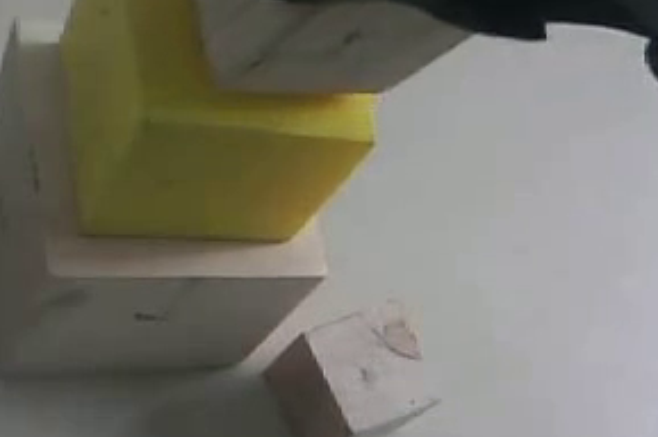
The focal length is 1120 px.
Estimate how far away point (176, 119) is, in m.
0.260
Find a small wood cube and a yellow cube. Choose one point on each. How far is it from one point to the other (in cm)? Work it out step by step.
Small wood cube: pixel (347, 385), depth ≈ 37.3 cm
Yellow cube: pixel (178, 158), depth ≈ 27.4 cm
Gap in the image plane ≈ 6.7 cm
Depth gap = 37.3 - 27.4 = 9.9 cm
Total distance = √(gap in the image plane² + depth gap²) = √(6.7² + 9.9²) = 12.0 cm
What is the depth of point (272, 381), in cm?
40.0
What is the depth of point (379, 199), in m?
0.457
